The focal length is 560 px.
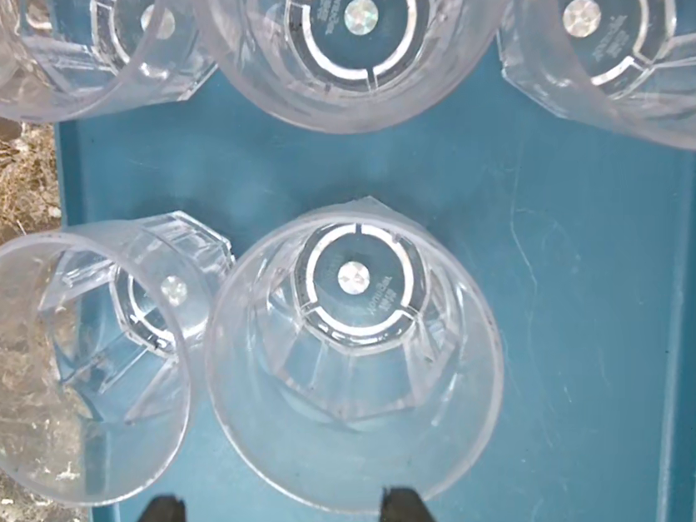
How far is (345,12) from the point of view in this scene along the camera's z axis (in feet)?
0.722

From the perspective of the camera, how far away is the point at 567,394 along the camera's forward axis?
0.258 m

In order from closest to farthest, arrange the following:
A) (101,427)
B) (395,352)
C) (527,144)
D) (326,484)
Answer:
(326,484), (101,427), (527,144), (395,352)

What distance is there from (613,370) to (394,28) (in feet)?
0.528

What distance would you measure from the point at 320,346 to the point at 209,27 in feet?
0.488

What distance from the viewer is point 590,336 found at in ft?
0.826

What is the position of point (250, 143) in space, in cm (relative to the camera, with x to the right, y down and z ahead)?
(-4.4, -4.8, 23.9)

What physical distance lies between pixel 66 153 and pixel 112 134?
2.2 cm

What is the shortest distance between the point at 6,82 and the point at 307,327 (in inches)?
5.96

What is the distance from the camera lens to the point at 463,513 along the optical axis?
0.272 m

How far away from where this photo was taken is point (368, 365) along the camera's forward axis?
0.257 metres

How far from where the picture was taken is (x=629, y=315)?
0.249m

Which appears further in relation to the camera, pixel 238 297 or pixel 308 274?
pixel 308 274

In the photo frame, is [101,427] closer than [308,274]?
Yes

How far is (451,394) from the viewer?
187 mm

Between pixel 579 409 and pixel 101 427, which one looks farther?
pixel 579 409

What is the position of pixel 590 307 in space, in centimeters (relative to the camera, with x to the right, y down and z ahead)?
(9.8, 1.7, 24.9)

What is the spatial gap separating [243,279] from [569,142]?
0.472ft

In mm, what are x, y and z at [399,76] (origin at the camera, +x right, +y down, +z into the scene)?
(20, -70, 224)

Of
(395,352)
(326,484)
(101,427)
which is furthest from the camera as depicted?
(395,352)

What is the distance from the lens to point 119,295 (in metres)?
0.255

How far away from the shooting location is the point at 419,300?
9.81 inches

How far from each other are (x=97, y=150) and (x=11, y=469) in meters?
0.129
